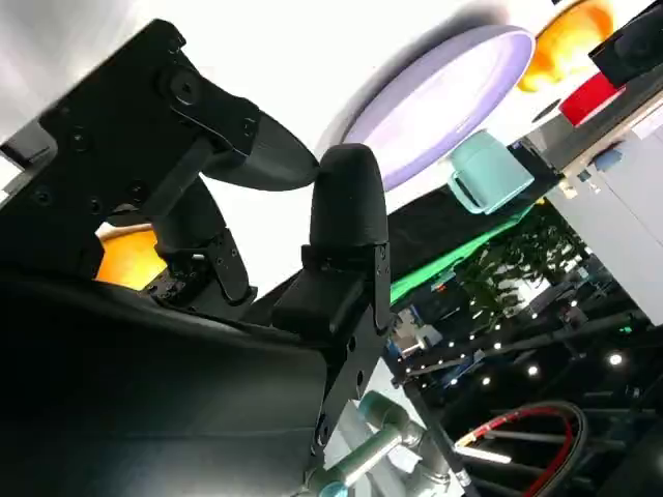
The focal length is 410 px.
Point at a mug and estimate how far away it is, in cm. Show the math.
Location: (481, 176)
Endpoints: (465, 192), (508, 151)
Size in the image = √((508 − 465)² + (192 − 151)²) = 59 px
Physical size ≈ 7.5 cm
Distance = focal length × physical size ÷ size in the image = 410 × 7.5 ÷ 59 = 52.1 cm
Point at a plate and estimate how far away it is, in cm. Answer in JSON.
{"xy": [444, 99], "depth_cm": 35.0}
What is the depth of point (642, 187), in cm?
200.2
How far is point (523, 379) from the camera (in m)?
4.411
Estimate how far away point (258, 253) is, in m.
0.425
